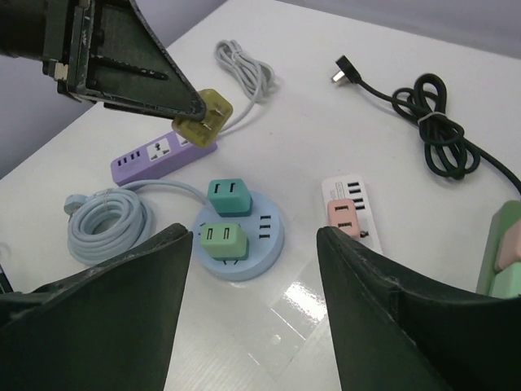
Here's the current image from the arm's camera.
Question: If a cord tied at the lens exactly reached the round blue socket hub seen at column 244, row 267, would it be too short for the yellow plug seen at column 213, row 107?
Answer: No.

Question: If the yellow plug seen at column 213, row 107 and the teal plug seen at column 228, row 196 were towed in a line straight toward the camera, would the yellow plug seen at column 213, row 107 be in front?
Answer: Yes.

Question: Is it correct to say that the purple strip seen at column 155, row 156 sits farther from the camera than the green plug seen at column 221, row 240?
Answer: Yes.

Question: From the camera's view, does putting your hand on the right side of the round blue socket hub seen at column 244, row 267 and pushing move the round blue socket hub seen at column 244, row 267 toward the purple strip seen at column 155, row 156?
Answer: Yes.

